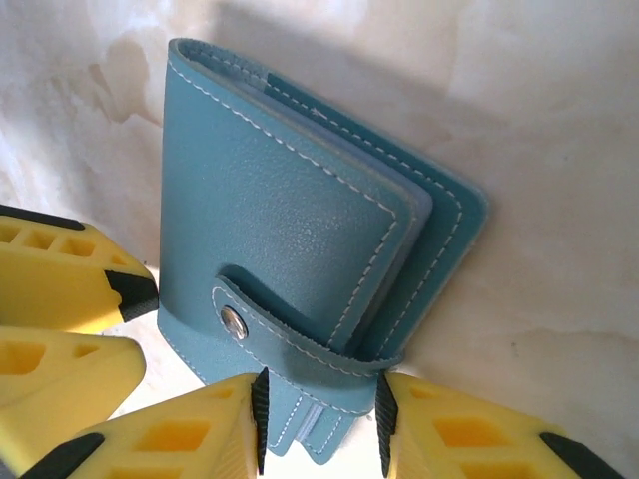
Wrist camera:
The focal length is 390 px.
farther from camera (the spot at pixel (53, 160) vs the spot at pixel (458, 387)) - the spot at pixel (53, 160)
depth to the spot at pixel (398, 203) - 6.7cm
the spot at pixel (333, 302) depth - 8.1cm
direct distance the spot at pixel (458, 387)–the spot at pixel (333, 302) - 3.7cm
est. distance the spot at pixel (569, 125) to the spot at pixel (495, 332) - 4.2cm
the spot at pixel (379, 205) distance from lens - 6.8cm
